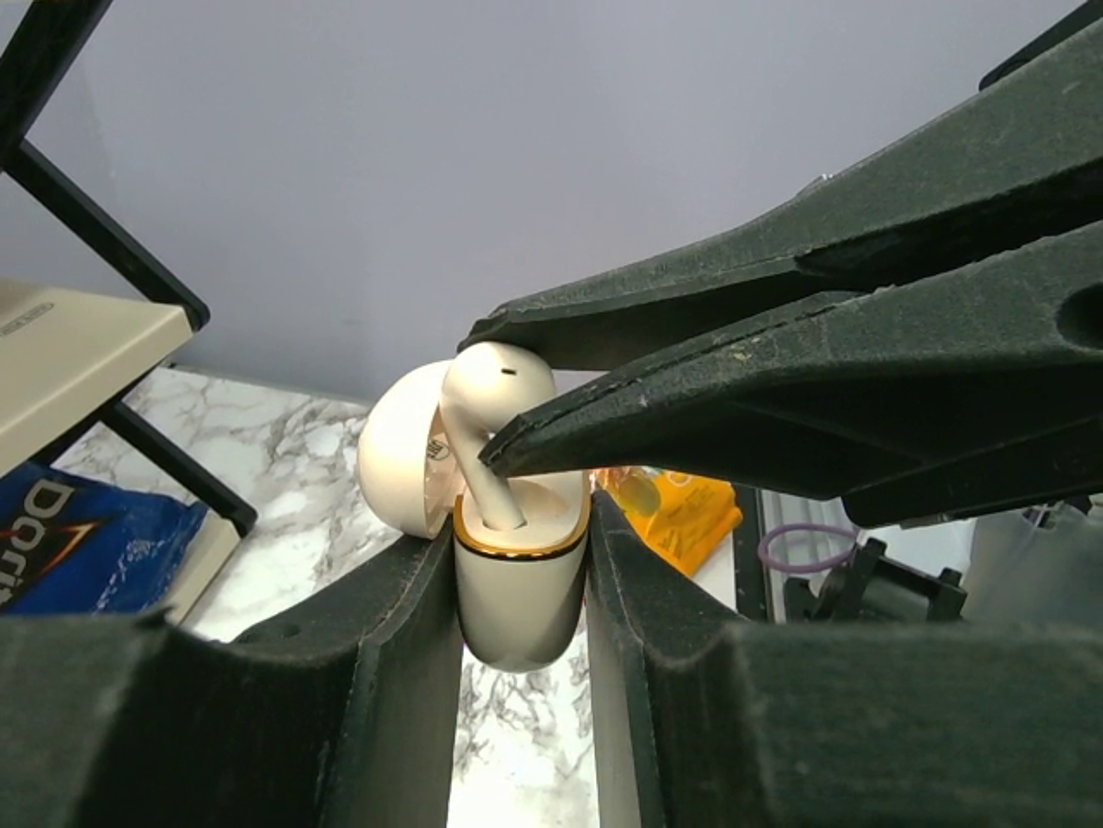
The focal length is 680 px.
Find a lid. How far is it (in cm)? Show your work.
Pixel: (411, 482)
Endpoints: (400, 380), (414, 535)
Span in pixels = √((414 - 400)² + (535 - 380)²) = 156 px
Actual span ≈ 2.5 cm
Depth = focal length · actual span / span in pixels = 680 · 2.5 / 156 = 10.9 cm
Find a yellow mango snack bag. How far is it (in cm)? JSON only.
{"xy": [679, 513], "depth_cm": 58.2}
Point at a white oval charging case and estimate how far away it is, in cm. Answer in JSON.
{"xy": [519, 577], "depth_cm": 9.7}
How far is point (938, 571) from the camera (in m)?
0.430
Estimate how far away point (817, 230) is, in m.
0.093
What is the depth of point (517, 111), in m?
0.616
